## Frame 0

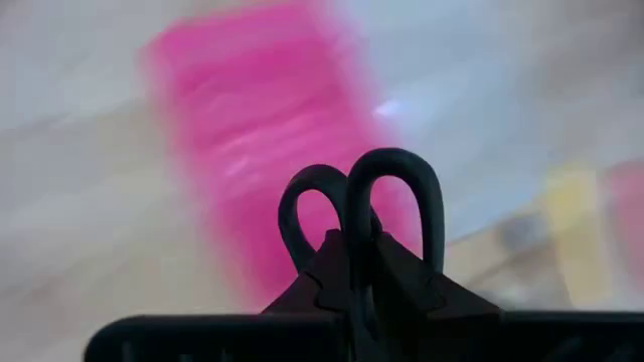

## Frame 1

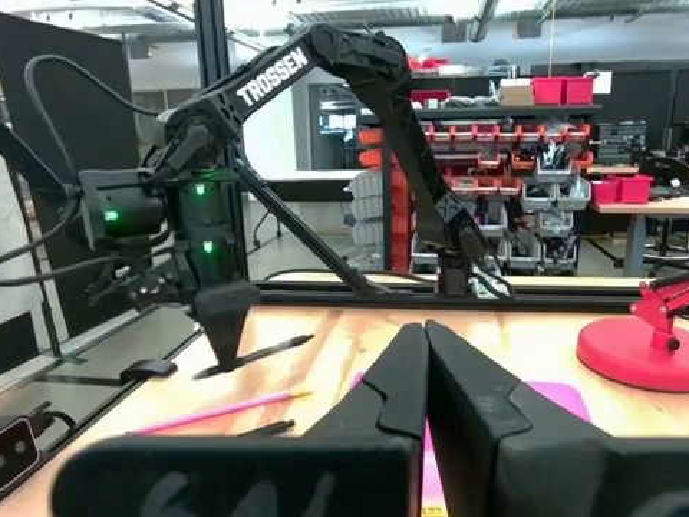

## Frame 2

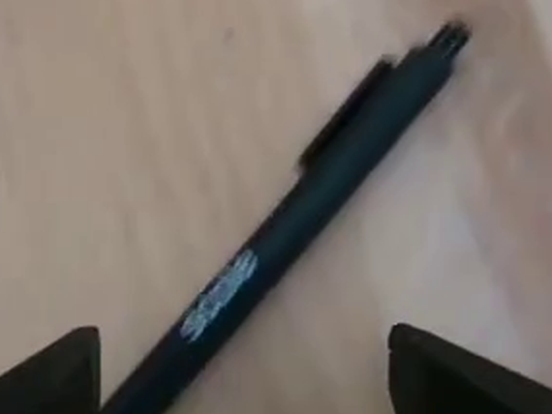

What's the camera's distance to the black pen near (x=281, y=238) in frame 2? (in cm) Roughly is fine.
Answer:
about 12 cm
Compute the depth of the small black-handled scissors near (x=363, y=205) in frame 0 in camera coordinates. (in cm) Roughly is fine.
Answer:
about 10 cm
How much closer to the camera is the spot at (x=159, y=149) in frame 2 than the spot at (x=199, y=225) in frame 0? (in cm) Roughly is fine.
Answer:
11 cm
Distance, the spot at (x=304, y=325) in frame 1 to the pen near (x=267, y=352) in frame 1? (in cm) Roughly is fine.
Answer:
about 11 cm
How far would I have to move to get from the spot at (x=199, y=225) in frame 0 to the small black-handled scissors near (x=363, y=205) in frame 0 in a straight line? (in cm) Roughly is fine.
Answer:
about 18 cm
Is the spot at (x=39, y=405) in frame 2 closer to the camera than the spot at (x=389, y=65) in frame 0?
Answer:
yes
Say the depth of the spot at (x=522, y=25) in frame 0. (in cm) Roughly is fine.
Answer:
about 35 cm
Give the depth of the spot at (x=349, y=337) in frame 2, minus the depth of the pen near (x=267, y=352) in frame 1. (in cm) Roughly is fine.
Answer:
-53 cm
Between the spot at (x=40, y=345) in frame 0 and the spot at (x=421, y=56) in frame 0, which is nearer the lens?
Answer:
the spot at (x=40, y=345) in frame 0
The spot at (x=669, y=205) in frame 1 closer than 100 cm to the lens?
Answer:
no
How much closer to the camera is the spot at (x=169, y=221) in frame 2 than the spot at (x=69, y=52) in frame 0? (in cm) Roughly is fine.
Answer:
11 cm
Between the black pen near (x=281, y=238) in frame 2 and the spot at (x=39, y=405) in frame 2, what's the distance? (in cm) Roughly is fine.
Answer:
about 6 cm
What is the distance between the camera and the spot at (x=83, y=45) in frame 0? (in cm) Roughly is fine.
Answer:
about 24 cm
